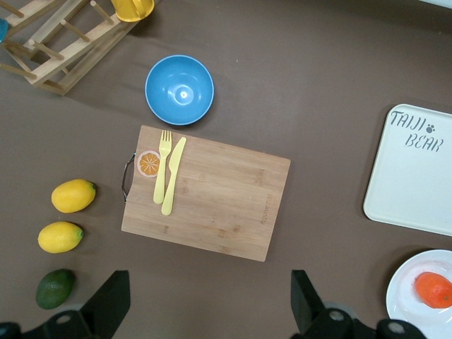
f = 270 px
sideways move to the cutting board at (229,186): 13 mm to the right
jaw tips to the cutting board at (229,186) forward along the tool axis: 431 mm
